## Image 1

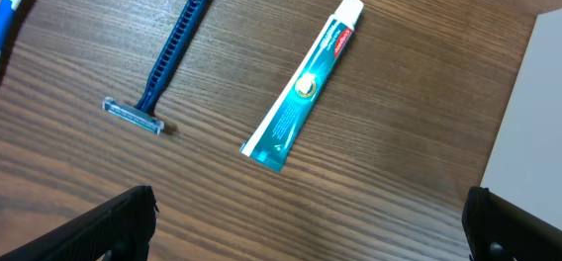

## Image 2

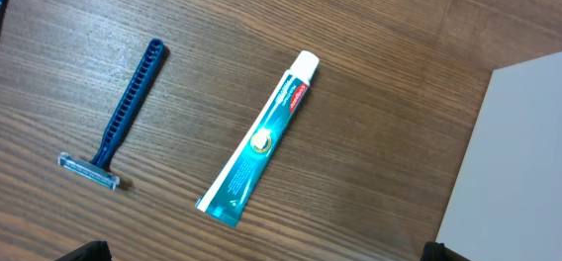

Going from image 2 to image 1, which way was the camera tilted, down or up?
Down
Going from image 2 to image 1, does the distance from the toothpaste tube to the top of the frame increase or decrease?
Decrease
